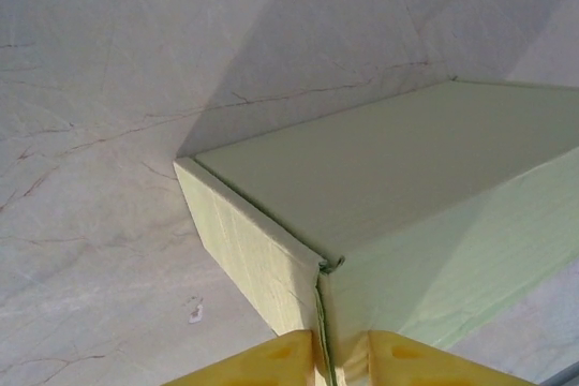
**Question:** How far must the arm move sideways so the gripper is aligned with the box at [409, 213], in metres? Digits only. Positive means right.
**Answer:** 0.015

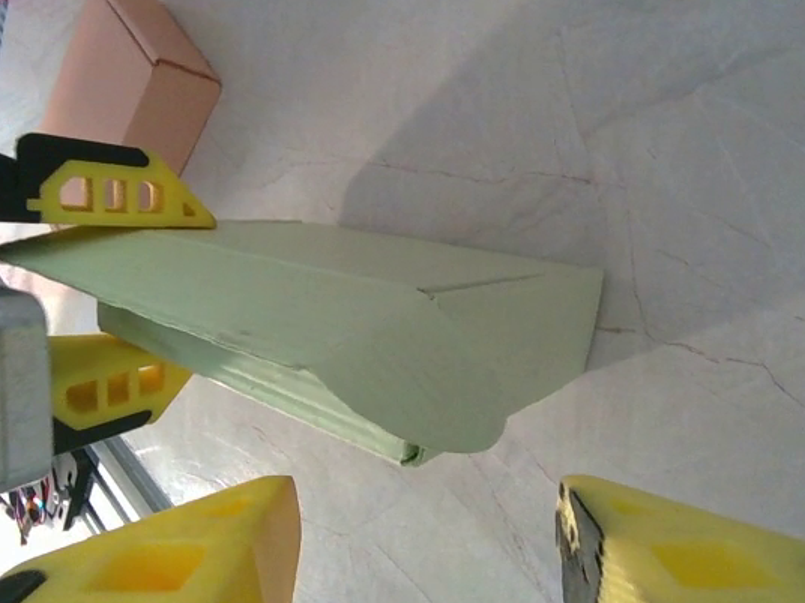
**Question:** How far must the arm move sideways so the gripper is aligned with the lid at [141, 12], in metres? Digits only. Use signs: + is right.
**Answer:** -0.168

